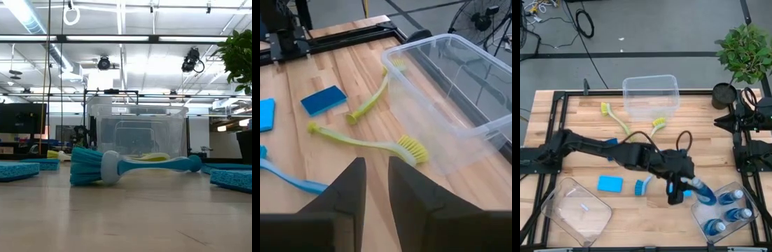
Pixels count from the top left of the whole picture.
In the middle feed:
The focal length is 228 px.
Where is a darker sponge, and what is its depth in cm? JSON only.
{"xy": [323, 100], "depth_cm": 58.7}
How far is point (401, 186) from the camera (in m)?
0.082
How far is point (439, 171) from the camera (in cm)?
43.6
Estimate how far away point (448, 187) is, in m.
0.414
